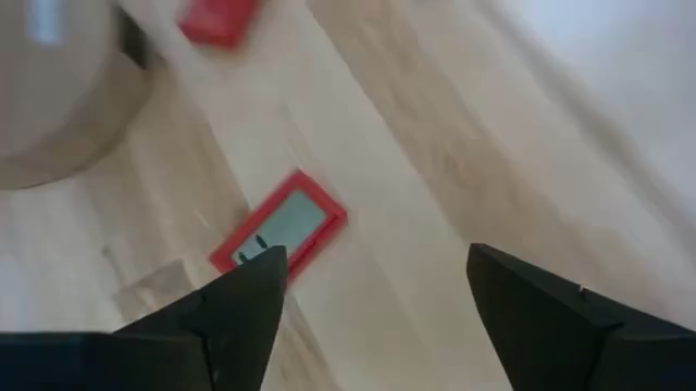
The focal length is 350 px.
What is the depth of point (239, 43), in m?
0.223
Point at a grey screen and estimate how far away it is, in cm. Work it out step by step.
Position in the image: (281, 227)
Edges: (264, 221), (294, 251)
Apparent span = √((294 - 264)² + (251 - 221)²) = 42 px
Physical span ≈ 2.3 cm
Depth = focal length · physical span / apparent span = 350 · 2.3 / 42 = 19.2 cm
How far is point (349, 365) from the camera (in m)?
0.170
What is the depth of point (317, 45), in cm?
22.0
